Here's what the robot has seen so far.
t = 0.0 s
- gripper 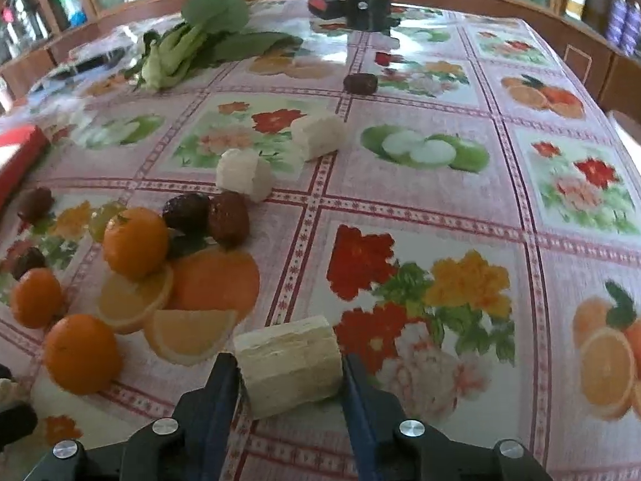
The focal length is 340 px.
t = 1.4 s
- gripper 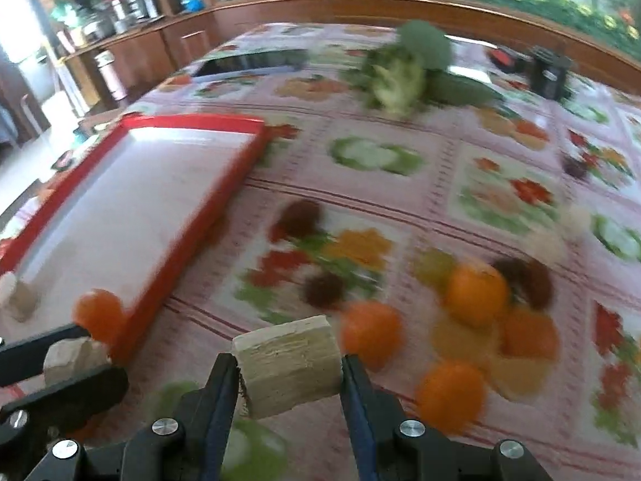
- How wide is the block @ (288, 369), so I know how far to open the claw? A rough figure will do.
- Approx. 3 cm
